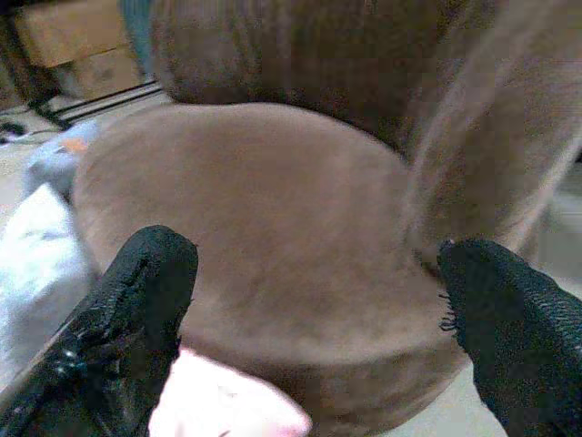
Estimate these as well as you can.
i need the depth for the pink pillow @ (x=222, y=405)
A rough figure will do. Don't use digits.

three hundred forty-one millimetres

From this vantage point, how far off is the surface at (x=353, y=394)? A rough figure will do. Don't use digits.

three hundred ninety-nine millimetres

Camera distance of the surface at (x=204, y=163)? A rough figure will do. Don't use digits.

five hundred fifty-six millimetres

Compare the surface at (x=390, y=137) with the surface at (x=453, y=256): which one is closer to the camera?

the surface at (x=453, y=256)

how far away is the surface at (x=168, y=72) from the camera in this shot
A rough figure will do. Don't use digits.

eight hundred seven millimetres

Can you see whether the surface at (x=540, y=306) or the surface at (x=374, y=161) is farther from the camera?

the surface at (x=374, y=161)

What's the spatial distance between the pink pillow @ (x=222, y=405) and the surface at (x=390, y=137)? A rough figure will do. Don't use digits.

five hundred seven millimetres

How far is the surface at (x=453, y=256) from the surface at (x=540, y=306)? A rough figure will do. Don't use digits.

thirty-five millimetres

